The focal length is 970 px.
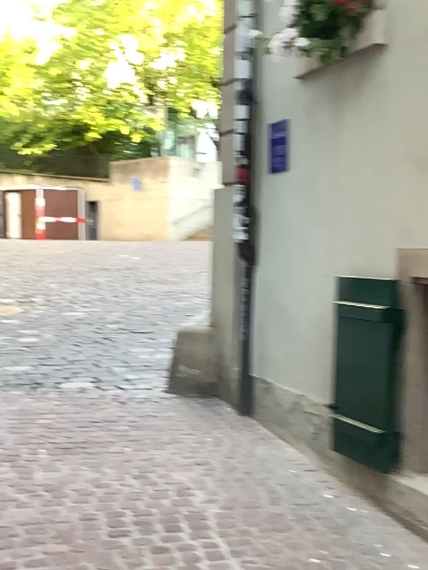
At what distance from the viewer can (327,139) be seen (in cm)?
497

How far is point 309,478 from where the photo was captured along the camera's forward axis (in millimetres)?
4636

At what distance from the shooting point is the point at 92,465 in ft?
15.5

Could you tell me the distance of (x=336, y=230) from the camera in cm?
487

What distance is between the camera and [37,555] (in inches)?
140

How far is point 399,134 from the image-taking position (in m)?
4.22

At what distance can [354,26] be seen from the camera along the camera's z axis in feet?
14.6
